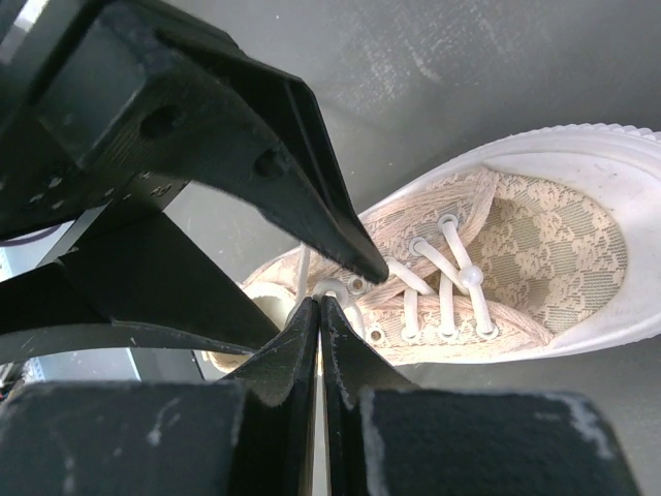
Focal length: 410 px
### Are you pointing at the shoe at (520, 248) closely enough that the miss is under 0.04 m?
no

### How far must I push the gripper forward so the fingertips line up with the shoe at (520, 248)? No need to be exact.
3 cm

